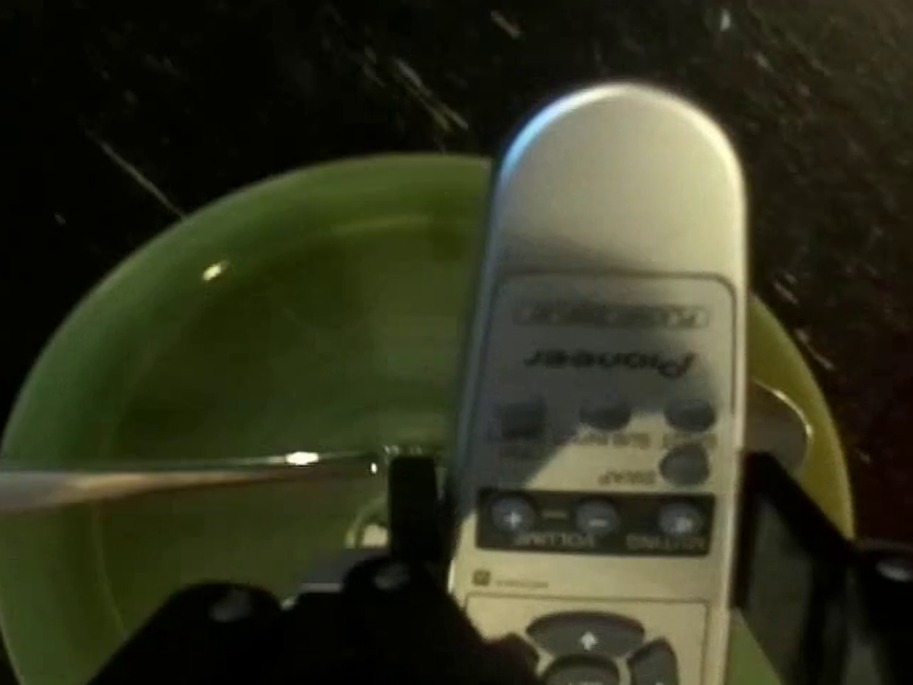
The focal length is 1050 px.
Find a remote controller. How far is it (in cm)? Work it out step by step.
Position in the image: (600, 414)
Edge pixels: (461, 403), (742, 424)
Size in pixels = √((742 - 461)² + (424 - 403)²) = 282 px
Actual size ≈ 4.1 cm
Distance = focal length · actual size / size in pixels = 1050 · 4.1 / 282 = 15.3 cm
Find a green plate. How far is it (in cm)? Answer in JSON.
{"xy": [256, 342], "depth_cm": 23.2}
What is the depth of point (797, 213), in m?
0.222
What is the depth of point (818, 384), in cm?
23.4
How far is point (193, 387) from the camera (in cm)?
23.5
